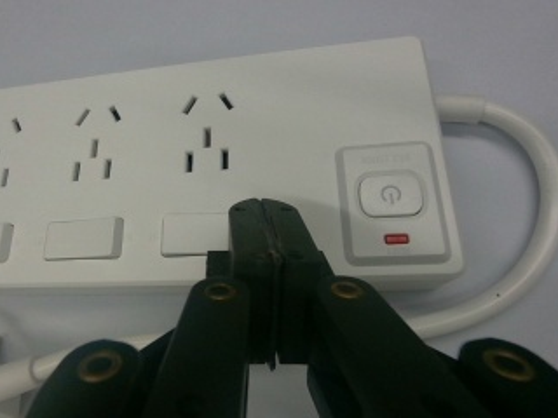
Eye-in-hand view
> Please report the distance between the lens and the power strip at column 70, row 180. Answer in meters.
approximately 0.140m
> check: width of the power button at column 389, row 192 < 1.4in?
yes
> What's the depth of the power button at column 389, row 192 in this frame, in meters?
approximately 0.114m
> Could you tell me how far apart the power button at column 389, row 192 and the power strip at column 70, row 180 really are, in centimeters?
approximately 11.0cm
